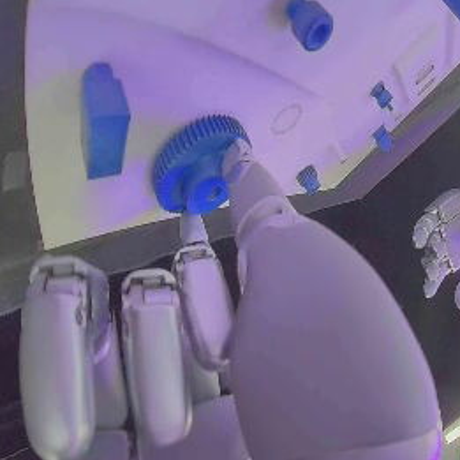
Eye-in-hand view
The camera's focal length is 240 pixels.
1. If I'm looking through this camera, how far away is the blue gear at [187, 171]?
11 cm
2. In this picture, how far from the camera is the blue block at [104, 129]?
5 cm
3. What is the maximum extent of the blue block at [104, 129]?
3 cm
